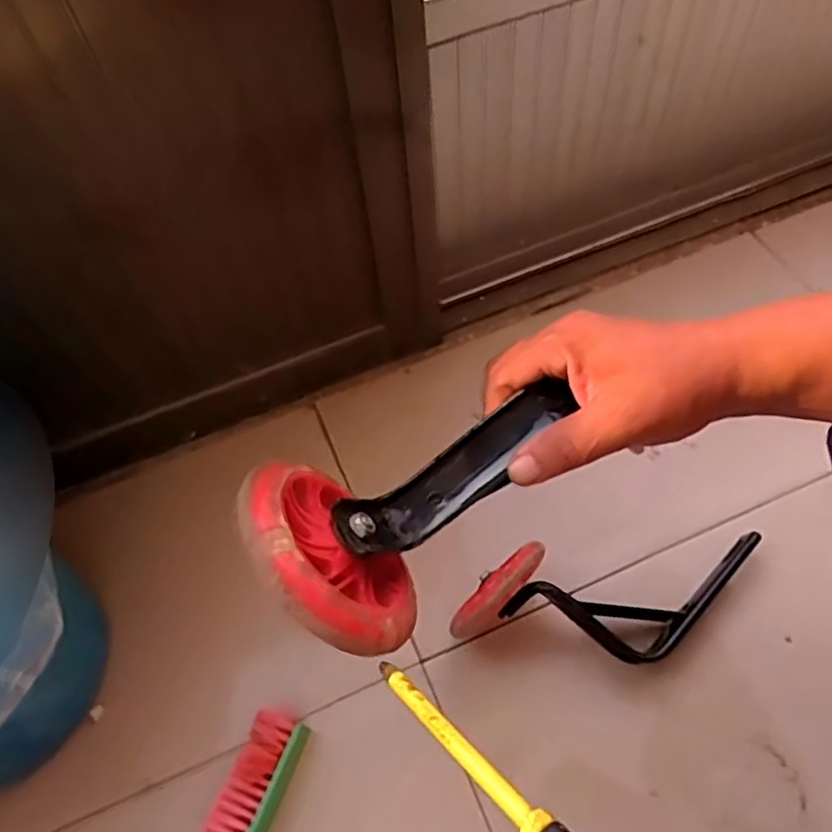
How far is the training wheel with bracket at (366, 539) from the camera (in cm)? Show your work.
Endpoints: (238, 514), (579, 407)
True span ≈ 17.9 cm
Apparent span = √((579 - 238)² + (514 - 407)²) = 357 px
Focal length ≈ 680 px
Distance = focal length · true span / apparent span = 680 · 17.9 / 357 = 34.1 cm
